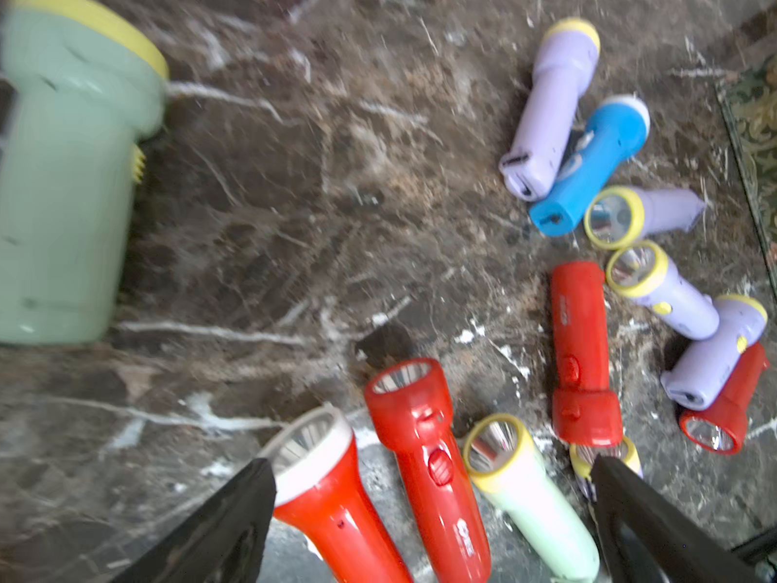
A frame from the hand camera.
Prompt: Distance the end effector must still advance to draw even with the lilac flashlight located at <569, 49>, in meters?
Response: about 0.219 m

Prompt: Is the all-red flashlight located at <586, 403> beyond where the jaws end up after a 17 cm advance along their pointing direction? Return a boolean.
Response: false

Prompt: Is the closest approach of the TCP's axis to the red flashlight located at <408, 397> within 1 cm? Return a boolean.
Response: false

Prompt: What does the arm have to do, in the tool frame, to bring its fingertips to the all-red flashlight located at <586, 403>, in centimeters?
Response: 10.6 cm to the right, 7.6 cm down and 10.3 cm forward

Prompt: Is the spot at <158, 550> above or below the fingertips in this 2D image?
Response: below

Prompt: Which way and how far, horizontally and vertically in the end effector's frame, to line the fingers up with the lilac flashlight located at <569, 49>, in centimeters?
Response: 9.9 cm to the right and 12.7 cm up

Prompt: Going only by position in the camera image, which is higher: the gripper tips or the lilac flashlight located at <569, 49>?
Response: the lilac flashlight located at <569, 49>

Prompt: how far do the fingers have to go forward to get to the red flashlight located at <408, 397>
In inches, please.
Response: about 2.4 in

